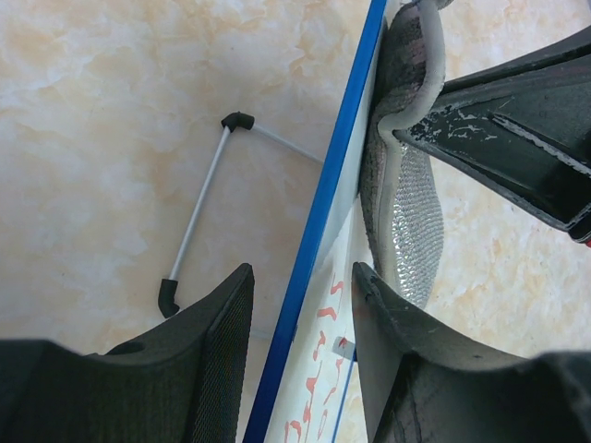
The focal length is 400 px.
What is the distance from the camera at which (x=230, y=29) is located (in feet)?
1.032

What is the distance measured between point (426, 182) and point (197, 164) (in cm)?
16.5

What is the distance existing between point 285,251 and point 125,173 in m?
0.129

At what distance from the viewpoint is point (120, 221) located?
0.858 ft

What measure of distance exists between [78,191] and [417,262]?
0.208 m

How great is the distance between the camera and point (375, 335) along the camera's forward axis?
0.092m

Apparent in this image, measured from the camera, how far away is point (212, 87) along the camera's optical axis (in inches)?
11.88

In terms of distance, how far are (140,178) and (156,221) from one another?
30 mm

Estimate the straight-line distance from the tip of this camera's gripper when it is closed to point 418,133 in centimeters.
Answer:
7.1

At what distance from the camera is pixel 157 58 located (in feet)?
0.932

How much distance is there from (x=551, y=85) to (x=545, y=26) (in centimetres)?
54.4

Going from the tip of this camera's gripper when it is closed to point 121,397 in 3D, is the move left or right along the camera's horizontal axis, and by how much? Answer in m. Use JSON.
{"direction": "left", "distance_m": 0.023}

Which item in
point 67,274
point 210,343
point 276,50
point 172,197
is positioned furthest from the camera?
point 276,50

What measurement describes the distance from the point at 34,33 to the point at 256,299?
22.7cm

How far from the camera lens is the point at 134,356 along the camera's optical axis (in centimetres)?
6.8

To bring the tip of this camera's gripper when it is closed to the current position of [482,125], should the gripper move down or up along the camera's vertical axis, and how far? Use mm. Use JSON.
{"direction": "up", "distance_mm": 56}

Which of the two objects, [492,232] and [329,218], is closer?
[329,218]

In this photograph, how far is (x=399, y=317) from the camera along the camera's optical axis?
0.301 feet

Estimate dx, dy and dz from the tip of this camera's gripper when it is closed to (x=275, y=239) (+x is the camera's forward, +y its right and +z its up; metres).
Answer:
(0.165, -0.018, 0.005)

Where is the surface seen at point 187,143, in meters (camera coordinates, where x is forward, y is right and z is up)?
(0.288, -0.077, 0.056)

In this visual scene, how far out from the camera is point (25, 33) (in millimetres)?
247

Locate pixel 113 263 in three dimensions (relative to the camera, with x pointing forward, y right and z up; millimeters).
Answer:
(257, -117, -27)

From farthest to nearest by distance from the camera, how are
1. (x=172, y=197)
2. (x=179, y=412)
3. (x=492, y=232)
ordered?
(x=492, y=232) → (x=172, y=197) → (x=179, y=412)

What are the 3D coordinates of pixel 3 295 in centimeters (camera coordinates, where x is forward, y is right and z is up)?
(22.8, -16.6, -4.2)

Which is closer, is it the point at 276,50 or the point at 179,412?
the point at 179,412

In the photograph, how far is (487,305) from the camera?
16.85 inches

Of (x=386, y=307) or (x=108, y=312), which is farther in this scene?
(x=108, y=312)
